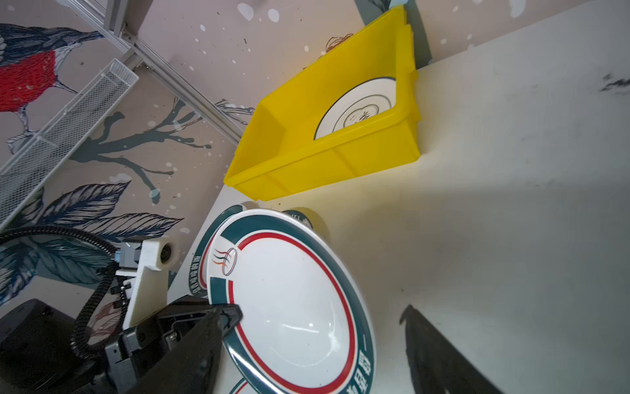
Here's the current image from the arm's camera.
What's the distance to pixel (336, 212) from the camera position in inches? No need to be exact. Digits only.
14
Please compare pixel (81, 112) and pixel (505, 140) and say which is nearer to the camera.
pixel (505, 140)
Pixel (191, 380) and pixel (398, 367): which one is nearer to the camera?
pixel (191, 380)
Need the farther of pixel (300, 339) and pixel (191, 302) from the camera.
pixel (191, 302)
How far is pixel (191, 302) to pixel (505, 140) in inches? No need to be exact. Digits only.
15
